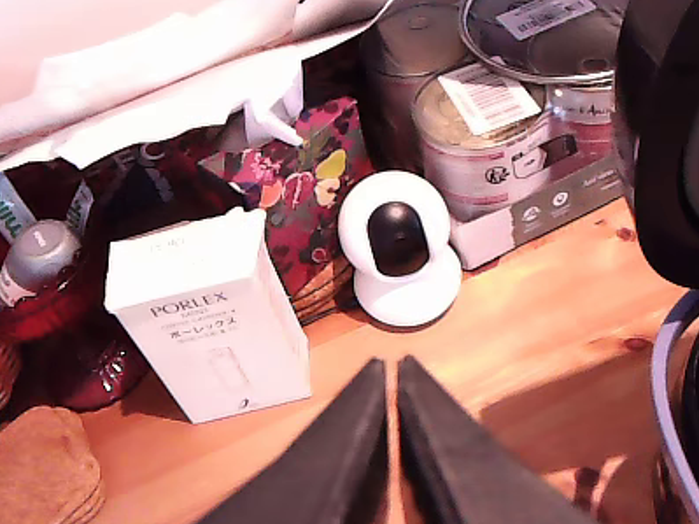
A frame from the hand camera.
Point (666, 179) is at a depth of 29 cm.
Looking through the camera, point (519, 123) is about 54 cm away.
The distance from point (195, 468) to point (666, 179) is 39 cm.
